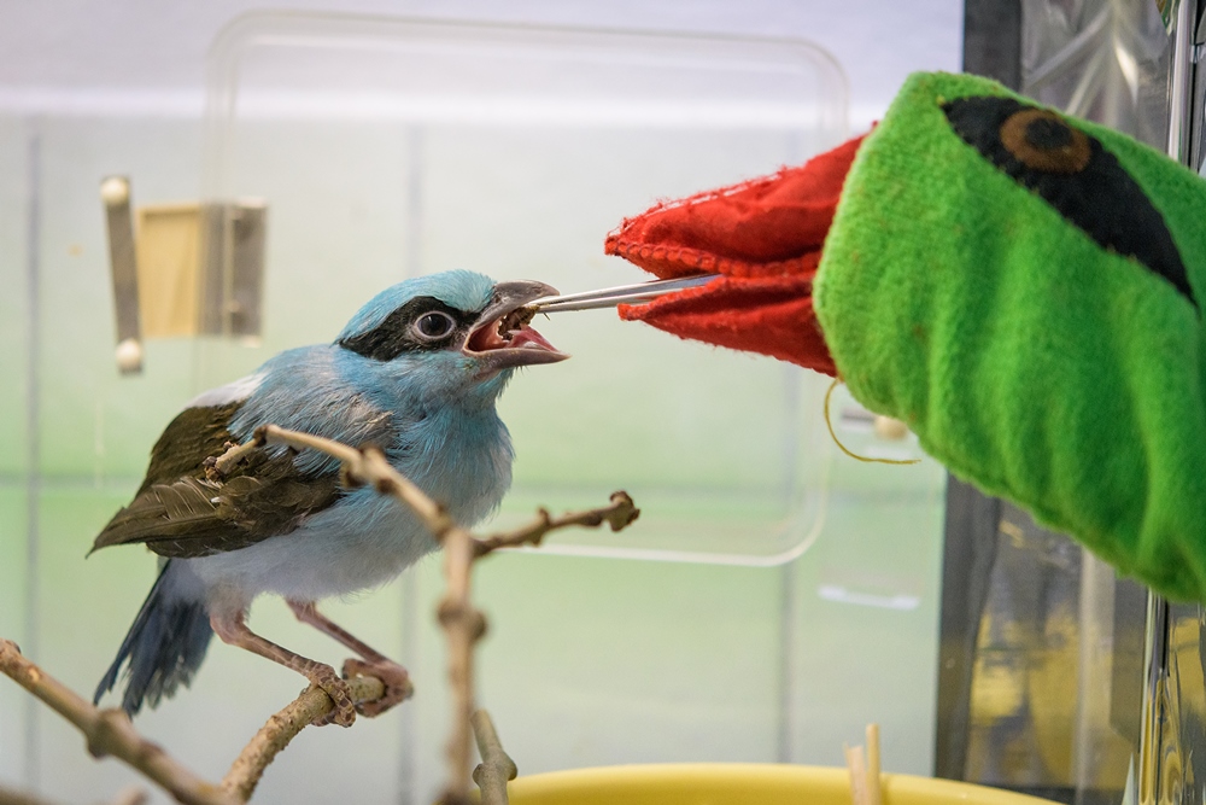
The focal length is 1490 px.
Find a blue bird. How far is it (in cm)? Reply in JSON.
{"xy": [299, 496], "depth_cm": 38.3}
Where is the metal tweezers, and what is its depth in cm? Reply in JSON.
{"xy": [619, 293], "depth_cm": 37.5}
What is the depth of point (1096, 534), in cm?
32.9
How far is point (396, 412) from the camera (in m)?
0.392
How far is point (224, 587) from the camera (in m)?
0.407
